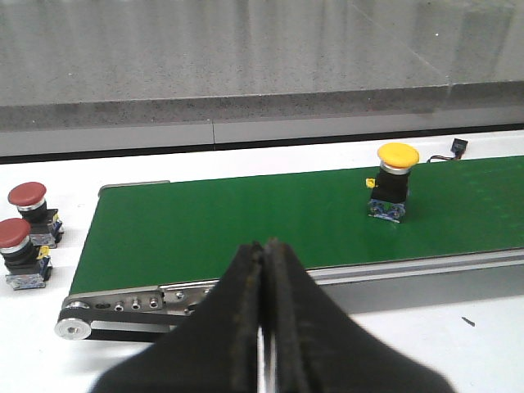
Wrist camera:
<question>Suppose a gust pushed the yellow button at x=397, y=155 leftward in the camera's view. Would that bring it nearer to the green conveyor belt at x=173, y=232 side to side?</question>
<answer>Yes.</answer>
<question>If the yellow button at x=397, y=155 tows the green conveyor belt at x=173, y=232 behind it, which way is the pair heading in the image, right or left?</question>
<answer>Right.</answer>
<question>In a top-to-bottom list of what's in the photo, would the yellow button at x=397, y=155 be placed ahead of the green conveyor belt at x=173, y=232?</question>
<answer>Yes.</answer>
